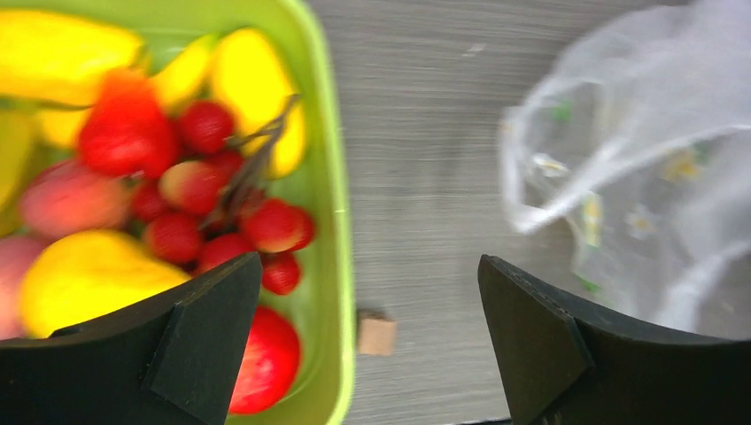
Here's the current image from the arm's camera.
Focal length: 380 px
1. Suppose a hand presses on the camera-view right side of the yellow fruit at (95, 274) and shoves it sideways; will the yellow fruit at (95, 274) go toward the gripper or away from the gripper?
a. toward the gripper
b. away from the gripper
b
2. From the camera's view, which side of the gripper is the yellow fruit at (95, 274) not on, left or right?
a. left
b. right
b
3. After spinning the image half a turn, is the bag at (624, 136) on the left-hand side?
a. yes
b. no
a
